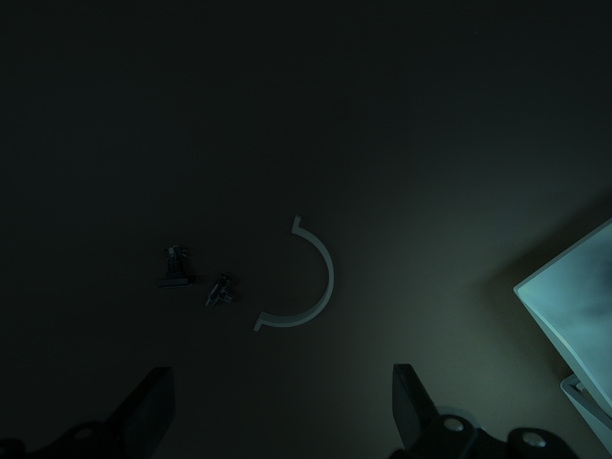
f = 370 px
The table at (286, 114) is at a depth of 536mm.
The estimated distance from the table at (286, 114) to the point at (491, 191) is 324mm.
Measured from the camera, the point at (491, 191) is 548mm away.
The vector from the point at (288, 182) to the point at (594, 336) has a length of 533mm.
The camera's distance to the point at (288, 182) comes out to 554mm.
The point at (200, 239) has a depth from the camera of 575mm.
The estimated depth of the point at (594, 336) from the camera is 575mm.
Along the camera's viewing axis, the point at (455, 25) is 506mm out.
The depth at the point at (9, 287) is 601mm.
